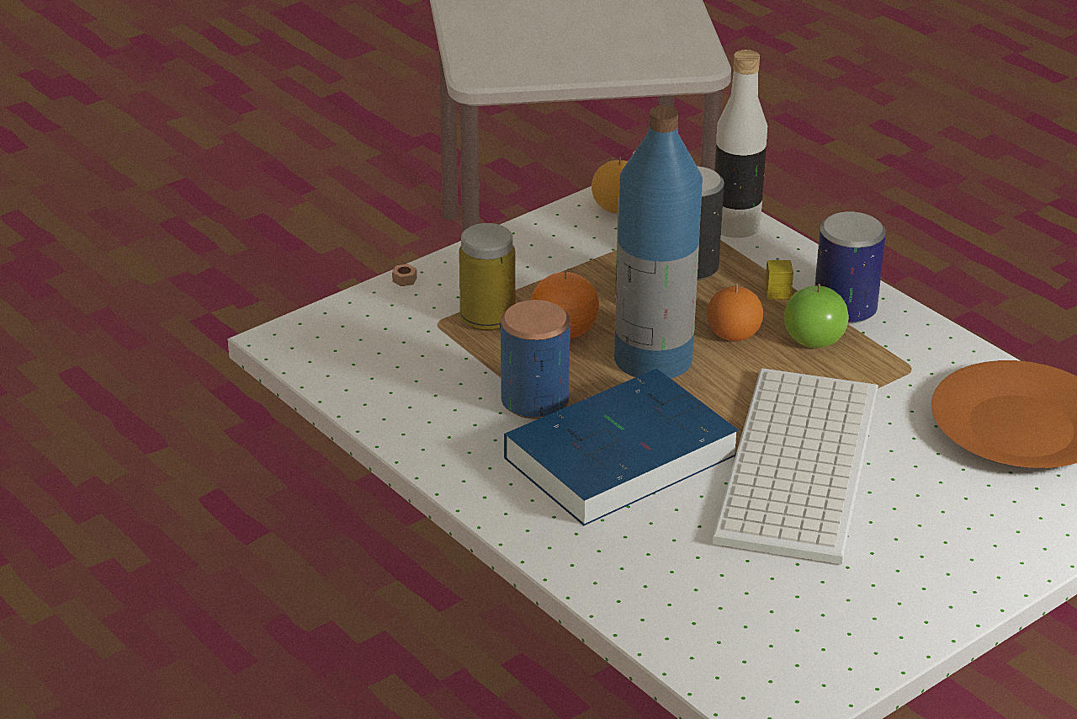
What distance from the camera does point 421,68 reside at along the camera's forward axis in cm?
447.2

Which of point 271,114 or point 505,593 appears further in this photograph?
point 271,114

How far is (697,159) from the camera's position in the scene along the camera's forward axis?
4.183 m

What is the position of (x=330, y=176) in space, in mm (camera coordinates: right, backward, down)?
(-379, -4123, -333)

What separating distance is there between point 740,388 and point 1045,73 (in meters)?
2.211

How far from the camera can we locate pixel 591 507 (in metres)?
2.287

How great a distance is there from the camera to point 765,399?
2.444 m

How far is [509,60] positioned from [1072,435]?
4.482 ft

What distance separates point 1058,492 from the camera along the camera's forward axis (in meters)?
2.341

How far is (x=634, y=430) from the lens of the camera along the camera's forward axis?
2369 mm

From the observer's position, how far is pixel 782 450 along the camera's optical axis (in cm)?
237.4

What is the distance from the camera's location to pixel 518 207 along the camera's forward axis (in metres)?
4.037

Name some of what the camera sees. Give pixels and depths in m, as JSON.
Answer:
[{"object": "book", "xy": [620, 445], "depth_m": 2.347}, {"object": "can", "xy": [534, 359], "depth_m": 2.392}]

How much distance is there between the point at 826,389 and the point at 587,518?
0.338 m

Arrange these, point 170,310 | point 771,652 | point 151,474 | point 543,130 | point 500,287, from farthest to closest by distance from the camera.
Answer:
point 543,130 > point 170,310 > point 151,474 > point 500,287 > point 771,652

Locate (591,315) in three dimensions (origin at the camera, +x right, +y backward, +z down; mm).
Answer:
(60, -2538, -50)

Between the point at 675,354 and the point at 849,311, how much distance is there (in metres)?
0.230

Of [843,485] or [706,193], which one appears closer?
[843,485]
